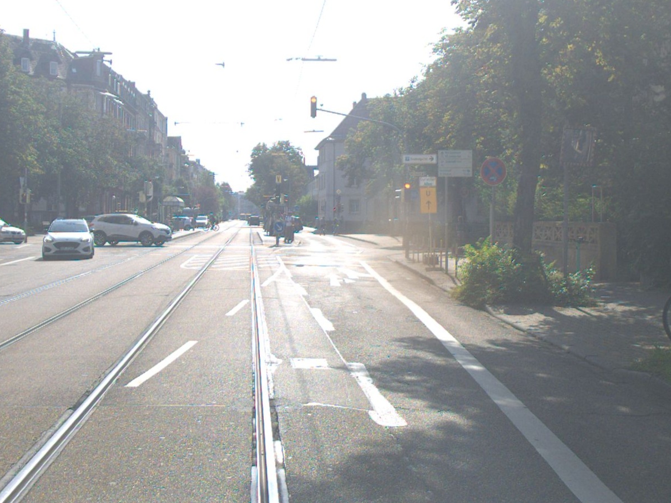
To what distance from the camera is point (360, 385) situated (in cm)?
843

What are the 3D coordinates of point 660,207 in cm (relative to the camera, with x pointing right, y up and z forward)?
(695, 89, 1941)

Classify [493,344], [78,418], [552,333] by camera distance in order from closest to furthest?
[78,418]
[493,344]
[552,333]

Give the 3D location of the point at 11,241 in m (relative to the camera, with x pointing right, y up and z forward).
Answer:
(-18.03, 0.53, 49.35)

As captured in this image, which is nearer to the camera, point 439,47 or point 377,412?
point 377,412

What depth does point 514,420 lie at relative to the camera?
707cm

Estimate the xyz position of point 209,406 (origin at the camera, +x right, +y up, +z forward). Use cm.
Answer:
(-101, -119, 723)

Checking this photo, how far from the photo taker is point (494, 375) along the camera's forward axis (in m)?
9.38

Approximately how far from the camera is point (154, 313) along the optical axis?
1448 centimetres

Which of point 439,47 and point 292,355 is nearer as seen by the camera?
point 292,355

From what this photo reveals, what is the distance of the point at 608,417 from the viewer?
7634 mm

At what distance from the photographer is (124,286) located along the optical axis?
19.9 m

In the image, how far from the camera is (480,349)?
37.4 feet

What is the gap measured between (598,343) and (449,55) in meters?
35.9

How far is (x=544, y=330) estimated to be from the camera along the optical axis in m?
13.8

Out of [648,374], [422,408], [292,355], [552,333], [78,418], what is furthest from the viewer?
[552,333]

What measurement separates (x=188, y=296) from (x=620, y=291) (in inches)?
363

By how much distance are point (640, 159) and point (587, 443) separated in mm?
14253

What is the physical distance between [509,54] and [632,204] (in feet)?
15.8

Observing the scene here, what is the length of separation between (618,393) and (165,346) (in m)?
5.17

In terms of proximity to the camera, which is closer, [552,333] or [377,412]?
[377,412]

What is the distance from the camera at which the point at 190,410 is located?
7248 millimetres

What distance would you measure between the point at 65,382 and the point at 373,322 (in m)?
6.36
